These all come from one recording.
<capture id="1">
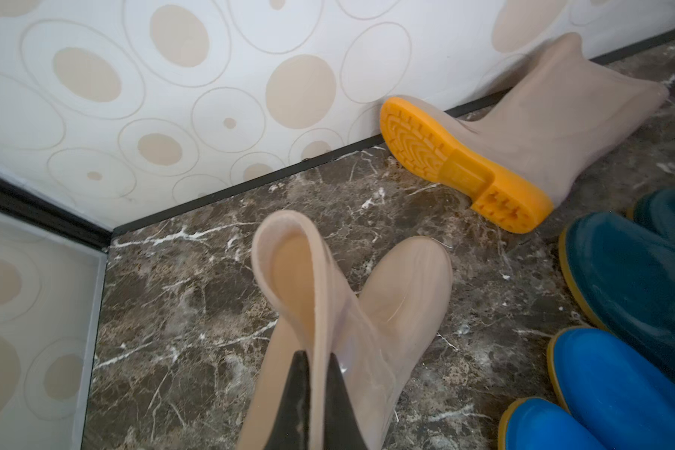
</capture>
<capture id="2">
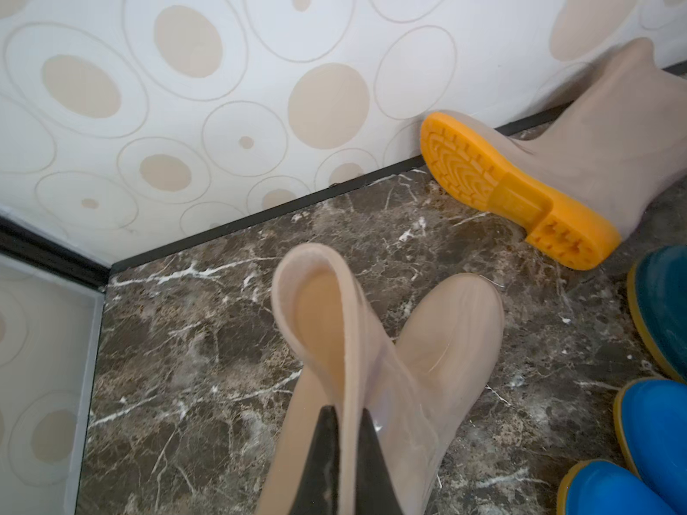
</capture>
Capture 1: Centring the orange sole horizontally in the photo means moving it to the left.
